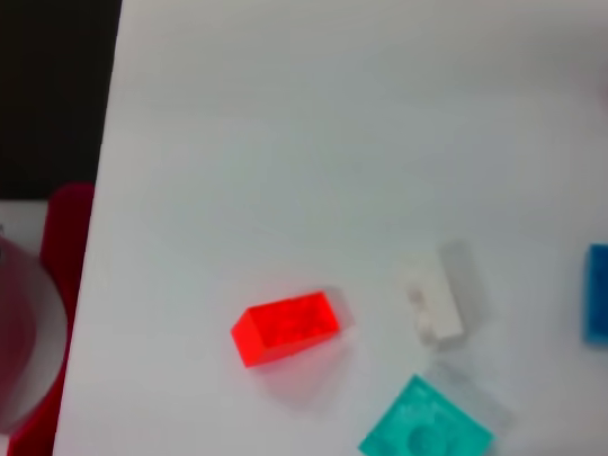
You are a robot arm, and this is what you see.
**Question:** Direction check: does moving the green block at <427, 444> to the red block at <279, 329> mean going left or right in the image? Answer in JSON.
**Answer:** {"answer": "left"}

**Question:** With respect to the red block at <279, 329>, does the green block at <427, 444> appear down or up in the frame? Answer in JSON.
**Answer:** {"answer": "down"}

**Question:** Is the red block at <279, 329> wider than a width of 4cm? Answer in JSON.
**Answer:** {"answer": false}

